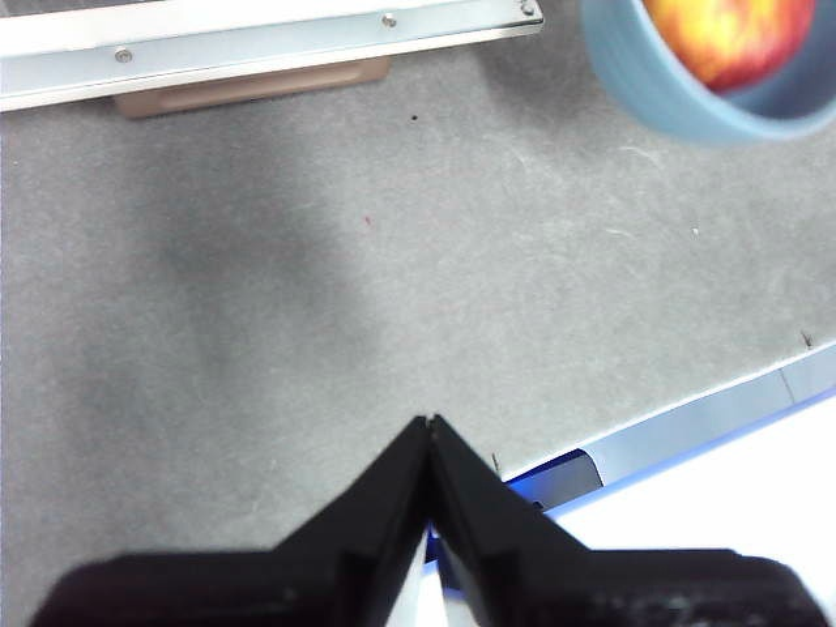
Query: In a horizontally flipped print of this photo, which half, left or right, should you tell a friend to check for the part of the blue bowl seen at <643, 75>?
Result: Left
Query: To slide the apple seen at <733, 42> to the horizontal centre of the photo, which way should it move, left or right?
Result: Left
